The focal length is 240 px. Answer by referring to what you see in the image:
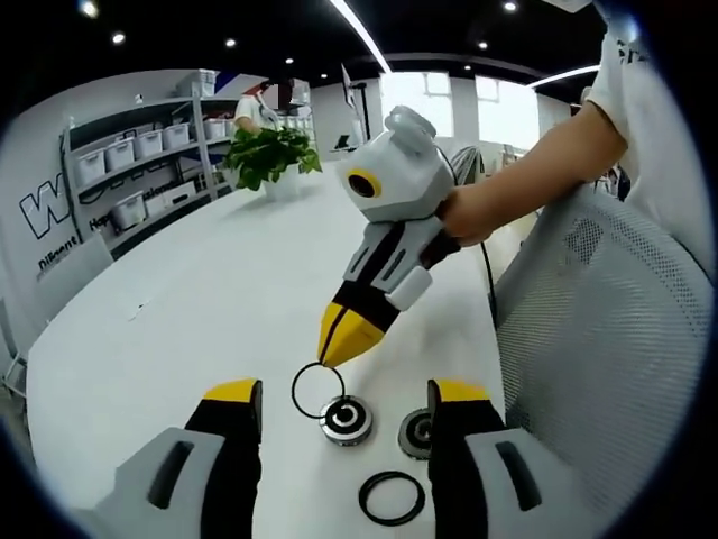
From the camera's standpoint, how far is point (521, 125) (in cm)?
352.6

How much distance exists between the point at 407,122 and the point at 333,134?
5759 mm

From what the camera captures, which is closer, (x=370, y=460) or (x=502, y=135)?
(x=370, y=460)

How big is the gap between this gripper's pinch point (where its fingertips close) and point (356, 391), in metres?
0.10

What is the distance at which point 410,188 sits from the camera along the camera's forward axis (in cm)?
15.1

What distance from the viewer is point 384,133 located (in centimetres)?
15.3

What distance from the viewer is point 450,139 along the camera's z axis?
172.17 inches

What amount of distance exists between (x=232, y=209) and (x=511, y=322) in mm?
963

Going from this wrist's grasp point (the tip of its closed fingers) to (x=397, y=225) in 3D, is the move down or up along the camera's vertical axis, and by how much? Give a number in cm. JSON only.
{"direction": "up", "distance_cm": 9.9}

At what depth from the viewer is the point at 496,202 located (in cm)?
18.5

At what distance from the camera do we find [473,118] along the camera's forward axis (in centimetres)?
391.0

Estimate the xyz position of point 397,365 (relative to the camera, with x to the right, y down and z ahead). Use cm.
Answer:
(4.2, 8.9, 21.8)

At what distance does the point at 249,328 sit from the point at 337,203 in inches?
19.80

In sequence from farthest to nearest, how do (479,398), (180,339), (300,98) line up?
1. (300,98)
2. (180,339)
3. (479,398)

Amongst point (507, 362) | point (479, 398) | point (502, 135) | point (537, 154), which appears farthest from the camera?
point (502, 135)

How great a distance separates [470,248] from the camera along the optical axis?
0.40 m

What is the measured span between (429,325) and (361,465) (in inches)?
6.65

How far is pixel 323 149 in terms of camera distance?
16.982 feet

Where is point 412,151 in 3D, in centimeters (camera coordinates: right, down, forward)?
(4.1, -8.7, 15.0)

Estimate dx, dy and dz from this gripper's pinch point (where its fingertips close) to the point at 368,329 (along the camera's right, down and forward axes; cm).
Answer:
(0.6, -2.1, 4.2)

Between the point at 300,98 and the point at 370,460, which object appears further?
the point at 300,98

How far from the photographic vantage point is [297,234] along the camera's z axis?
51.8cm

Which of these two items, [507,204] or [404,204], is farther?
[507,204]

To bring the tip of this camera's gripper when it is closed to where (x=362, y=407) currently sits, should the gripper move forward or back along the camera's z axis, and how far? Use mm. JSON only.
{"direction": "forward", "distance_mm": 50}

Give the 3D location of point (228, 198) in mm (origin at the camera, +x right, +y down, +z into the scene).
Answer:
(-670, -401, 1090)

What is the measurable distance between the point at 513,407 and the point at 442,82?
5.85 meters

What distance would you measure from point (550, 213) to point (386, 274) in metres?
0.23
